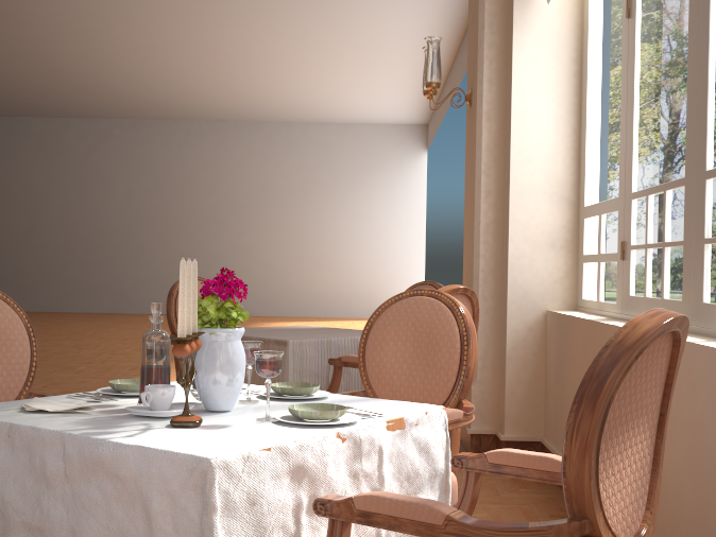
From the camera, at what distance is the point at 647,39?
3.65 meters

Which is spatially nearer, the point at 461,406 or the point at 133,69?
the point at 461,406

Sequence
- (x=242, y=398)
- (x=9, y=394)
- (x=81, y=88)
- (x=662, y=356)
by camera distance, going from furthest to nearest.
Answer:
(x=81, y=88), (x=9, y=394), (x=242, y=398), (x=662, y=356)

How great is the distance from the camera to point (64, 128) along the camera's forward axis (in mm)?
19428

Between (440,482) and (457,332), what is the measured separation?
659mm

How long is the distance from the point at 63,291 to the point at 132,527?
18.7 meters

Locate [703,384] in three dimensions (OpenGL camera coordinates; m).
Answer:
(0.92, -0.31, -2.50)

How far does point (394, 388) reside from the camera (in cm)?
278

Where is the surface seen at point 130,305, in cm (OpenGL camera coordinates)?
(-469, -76, -1940)

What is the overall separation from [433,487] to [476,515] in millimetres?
1811

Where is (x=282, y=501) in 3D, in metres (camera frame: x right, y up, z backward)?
(-0.13, -0.41, -1.64)

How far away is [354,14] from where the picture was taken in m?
11.1

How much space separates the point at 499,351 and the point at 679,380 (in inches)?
88.0

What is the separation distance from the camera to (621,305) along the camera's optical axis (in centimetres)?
389

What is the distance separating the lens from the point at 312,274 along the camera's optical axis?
1935 cm

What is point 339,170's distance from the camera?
1936 cm

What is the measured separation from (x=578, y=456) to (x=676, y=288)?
2.03 metres

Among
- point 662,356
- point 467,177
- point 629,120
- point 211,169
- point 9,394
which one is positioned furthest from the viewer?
point 211,169

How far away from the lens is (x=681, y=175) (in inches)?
126

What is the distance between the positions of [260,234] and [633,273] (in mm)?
15928

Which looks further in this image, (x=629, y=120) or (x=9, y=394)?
(x=629, y=120)

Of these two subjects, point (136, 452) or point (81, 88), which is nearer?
point (136, 452)

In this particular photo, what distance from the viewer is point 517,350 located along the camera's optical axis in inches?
187
